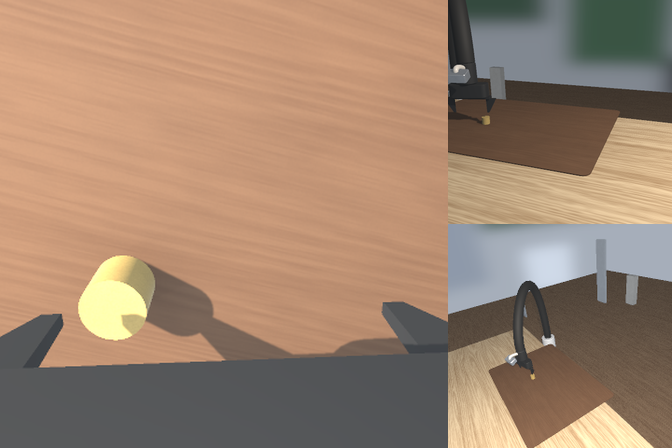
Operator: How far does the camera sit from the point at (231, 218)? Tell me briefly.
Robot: It's 5.9 in away.
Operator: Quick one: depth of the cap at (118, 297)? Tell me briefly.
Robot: Looks like 5.4 in.
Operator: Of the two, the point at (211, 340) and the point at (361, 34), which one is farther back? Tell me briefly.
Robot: The point at (211, 340) is the farther one.
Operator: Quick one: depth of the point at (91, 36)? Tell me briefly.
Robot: I'd say 5.1 in.
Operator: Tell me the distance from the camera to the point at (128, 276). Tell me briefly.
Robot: That's 5.5 in.
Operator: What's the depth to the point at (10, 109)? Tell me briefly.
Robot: The camera is 5.4 in from the point at (10, 109).
